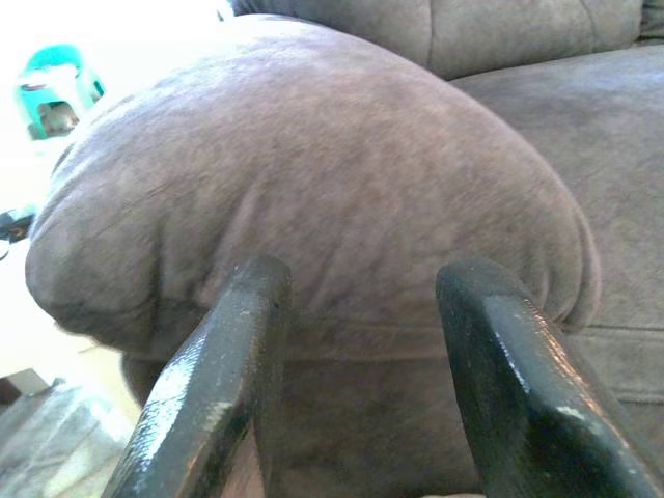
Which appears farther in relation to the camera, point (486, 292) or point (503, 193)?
point (503, 193)

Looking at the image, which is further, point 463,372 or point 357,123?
point 357,123

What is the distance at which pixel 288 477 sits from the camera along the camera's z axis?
28.8 centimetres

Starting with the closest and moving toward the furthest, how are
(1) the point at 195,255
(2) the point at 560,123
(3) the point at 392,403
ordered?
(1) the point at 195,255 < (3) the point at 392,403 < (2) the point at 560,123

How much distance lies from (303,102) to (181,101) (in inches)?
1.97

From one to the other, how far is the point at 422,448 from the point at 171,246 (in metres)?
0.232

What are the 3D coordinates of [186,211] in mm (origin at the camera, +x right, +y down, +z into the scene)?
(-51, -11, 141)

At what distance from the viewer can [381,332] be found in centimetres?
16.2

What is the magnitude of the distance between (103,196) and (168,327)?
5.3cm

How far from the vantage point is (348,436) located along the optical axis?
268 mm

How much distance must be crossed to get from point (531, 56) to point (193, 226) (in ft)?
2.247

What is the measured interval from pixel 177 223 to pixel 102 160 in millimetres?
42

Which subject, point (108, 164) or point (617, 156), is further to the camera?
point (617, 156)

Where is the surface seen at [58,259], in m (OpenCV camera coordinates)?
(-0.098, 0.005, 0.145)

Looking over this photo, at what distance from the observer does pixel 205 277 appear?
0.475 ft

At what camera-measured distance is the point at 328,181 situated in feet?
0.479

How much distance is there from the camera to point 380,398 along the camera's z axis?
0.249 meters

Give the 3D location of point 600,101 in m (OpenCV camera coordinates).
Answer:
(0.267, -0.145, 0.416)

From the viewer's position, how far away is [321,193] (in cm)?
14.5

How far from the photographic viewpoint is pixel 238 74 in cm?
17.9

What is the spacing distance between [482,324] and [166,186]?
114mm

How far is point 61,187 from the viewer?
6.07 inches

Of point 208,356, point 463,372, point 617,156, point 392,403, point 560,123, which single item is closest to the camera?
point 208,356
